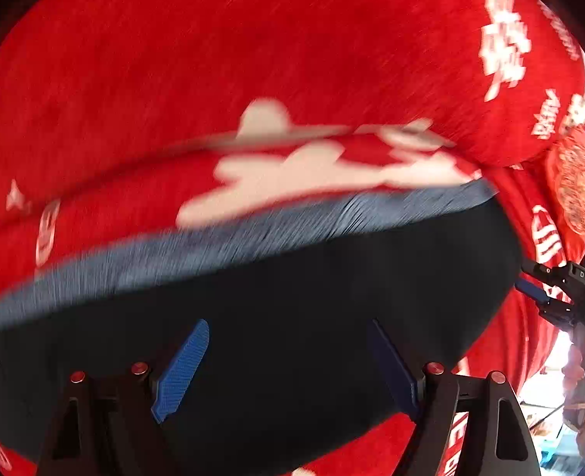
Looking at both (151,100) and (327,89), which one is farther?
(327,89)

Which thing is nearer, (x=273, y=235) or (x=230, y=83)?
(x=230, y=83)

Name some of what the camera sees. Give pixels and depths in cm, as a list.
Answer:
- black pants (306, 312): 13.3 cm
- grey-blue heathered waistband (248, 242): 14.4 cm

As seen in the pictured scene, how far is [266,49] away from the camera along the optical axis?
0.089 m

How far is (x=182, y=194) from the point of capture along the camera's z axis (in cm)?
14.6

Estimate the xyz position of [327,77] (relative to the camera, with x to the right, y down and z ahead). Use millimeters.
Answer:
(21, -95, 117)

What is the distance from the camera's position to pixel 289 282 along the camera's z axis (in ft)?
0.452

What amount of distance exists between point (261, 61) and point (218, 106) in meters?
0.035

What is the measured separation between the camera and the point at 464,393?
0.186 feet

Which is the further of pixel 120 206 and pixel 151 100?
pixel 120 206

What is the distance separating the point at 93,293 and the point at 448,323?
0.258 meters

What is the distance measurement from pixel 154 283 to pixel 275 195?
0.318ft

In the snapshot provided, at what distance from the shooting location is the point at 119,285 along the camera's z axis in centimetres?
11.9

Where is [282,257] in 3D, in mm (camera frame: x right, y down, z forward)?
(-6, 12, 144)

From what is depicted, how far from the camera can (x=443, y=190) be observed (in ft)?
0.645

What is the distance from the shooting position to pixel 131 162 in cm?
12.2

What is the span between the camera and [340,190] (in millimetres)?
169

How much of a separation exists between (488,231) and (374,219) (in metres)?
0.162
